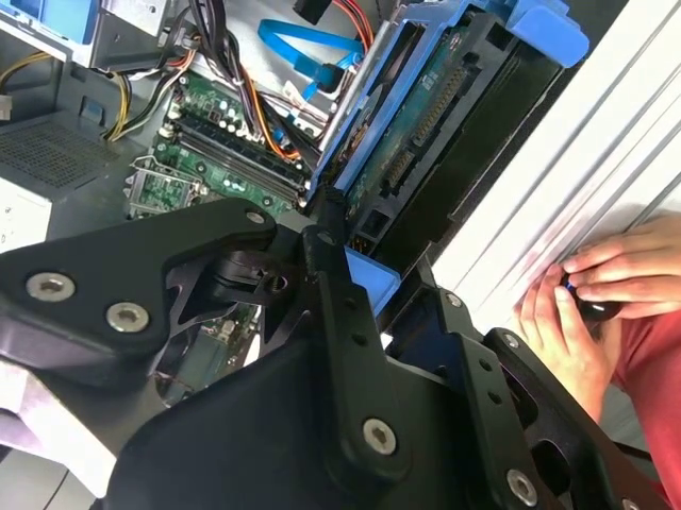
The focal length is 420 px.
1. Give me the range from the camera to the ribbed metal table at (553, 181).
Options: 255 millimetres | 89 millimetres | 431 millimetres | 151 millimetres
431 millimetres
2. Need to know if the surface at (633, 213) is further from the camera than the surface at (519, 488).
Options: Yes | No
Yes
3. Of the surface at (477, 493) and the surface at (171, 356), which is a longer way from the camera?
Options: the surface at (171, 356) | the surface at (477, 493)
the surface at (171, 356)
